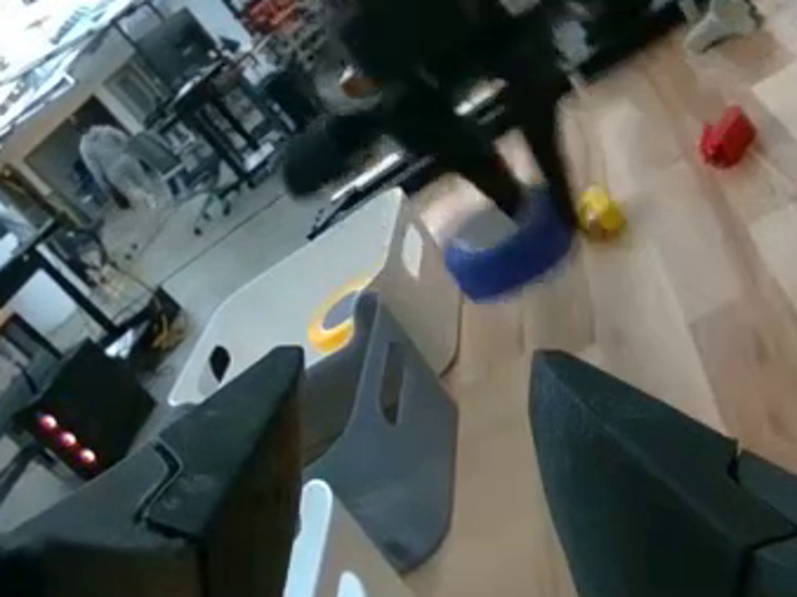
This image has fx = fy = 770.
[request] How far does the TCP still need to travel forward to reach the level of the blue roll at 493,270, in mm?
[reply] About 203 millimeters, forward only.
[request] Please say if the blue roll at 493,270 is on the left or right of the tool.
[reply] My answer: right.
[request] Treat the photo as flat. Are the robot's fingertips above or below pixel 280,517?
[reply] The robot's fingertips appear above pixel 280,517 in the photo.
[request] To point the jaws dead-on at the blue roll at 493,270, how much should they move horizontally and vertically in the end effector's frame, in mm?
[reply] You'd move 49 millimeters to the right and 56 millimeters down.
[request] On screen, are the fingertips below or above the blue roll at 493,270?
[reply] The fingertips appear below the blue roll at 493,270 in the image.
